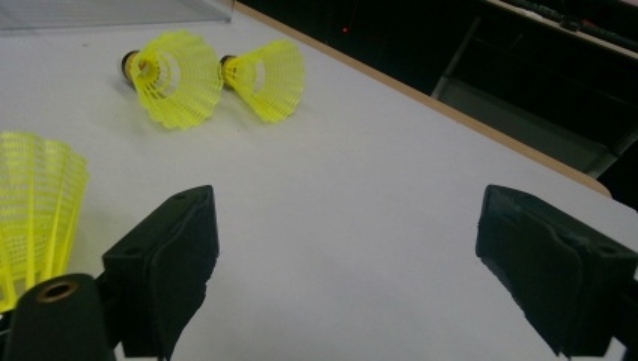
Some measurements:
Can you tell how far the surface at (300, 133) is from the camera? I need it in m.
The surface at (300, 133) appears at a camera distance of 0.275 metres.
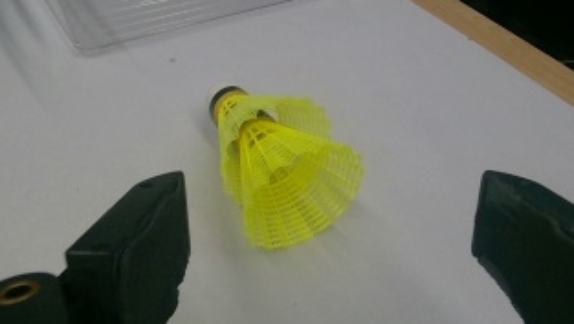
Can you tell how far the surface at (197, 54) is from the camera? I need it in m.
The surface at (197, 54) appears at a camera distance of 0.297 metres.
